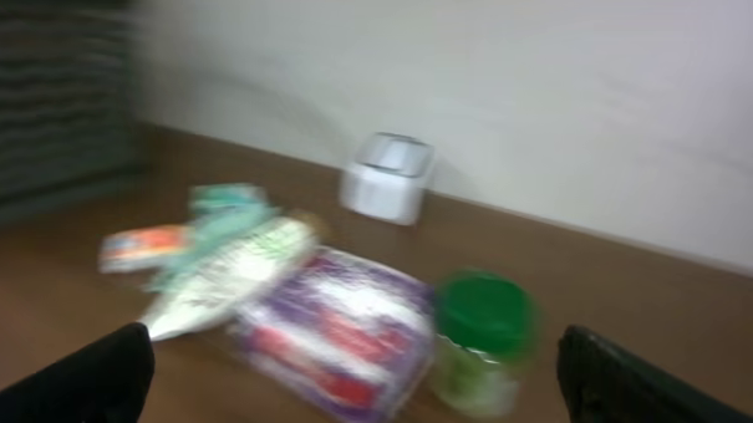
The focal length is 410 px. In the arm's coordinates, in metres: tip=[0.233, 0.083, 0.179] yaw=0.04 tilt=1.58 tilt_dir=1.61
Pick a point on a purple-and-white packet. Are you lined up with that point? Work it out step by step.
Purple-and-white packet: at (334, 335)
Spot straight below the gripper: below the picture
Offset right in the picture ≈ -0.005 m
Offset up in the picture ≈ 0.144 m
Picture right, in the arm's axes = (cos(yaw), sin(yaw)) = (cos(0.04), sin(0.04)) = (0.999, 0.040)
Picture up, in the arm's axes = (-sin(yaw), cos(yaw)) = (-0.040, 0.999)
Move = offset right × picture right + offset up × picture up = -0.005 × (0.999, 0.040) + 0.144 × (-0.040, 0.999) = (-0.011, 0.144) m
New position = tip + move = (0.233, 0.083) + (-0.011, 0.144) = (0.222, 0.227) m
Length of the move = √((-0.011)² + 0.144²) = 0.144 m
Lined up (within 0.02 m)? 0.144 ≥ 0.02, so no
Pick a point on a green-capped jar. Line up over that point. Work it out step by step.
Green-capped jar: at (486, 311)
Spot straight below the gripper: below the picture
Offset right in the picture ≈ 0.097 m
Offset up in the picture ≈ 0.147 m
Picture right, in the arm's axes = (cos(yaw), sin(yaw)) = (cos(0.04), sin(0.04)) = (0.999, 0.040)
Picture up, in the arm's axes = (-sin(yaw), cos(yaw)) = (-0.040, 0.999)
Move = offset right × picture right + offset up × picture up = 0.097 × (0.999, 0.040) + 0.147 × (-0.040, 0.999) = (0.091, 0.151) m
New position = tip + move = (0.233, 0.083) + (0.091, 0.151) = (0.324, 0.234) m
Length of the move = √(0.091² + 0.151²) = 0.176 m
Lined up before moving (within 0.02 m)? 0.176 ≥ 0.02, so no
